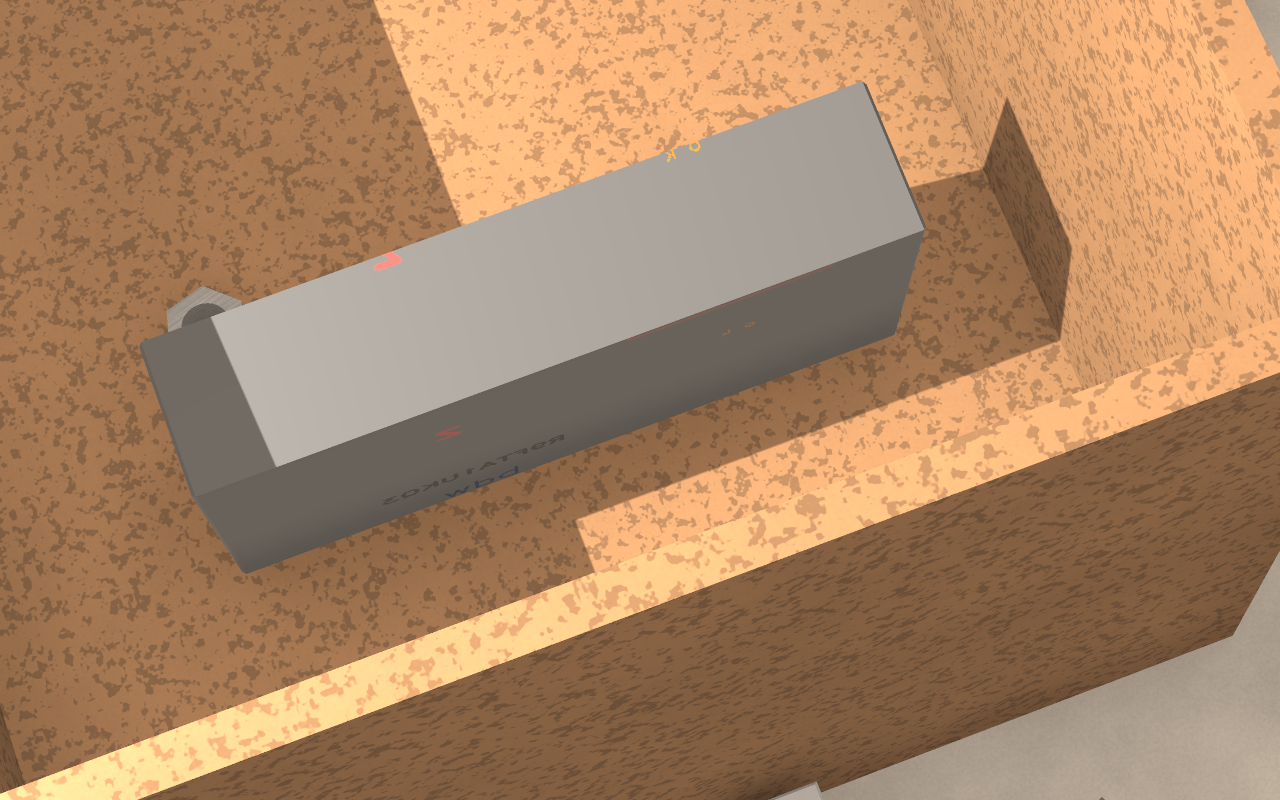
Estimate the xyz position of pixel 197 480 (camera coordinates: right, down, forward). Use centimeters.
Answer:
(-9.8, 1.8, 70.2)

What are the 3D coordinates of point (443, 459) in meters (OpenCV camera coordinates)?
(-0.047, 0.014, 0.753)

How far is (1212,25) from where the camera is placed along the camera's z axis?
1.940ft

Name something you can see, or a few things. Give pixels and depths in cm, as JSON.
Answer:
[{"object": "box", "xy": [540, 329], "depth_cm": 71.0}]

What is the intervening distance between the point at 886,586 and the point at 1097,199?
146mm

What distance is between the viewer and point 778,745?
0.702 metres

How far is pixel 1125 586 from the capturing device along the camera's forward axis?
0.684 m

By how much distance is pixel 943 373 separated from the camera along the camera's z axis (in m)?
0.800

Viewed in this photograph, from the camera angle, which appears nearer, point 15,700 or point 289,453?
point 289,453

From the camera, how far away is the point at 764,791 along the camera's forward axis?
0.743m

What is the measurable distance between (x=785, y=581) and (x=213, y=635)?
249mm

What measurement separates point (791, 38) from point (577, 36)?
0.056 metres

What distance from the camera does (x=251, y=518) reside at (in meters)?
0.738

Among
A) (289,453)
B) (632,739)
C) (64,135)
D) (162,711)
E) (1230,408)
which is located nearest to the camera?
(1230,408)

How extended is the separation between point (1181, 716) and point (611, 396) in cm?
16.1

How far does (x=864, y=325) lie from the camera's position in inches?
30.80

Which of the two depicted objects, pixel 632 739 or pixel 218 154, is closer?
pixel 632 739

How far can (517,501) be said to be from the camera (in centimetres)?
79.3
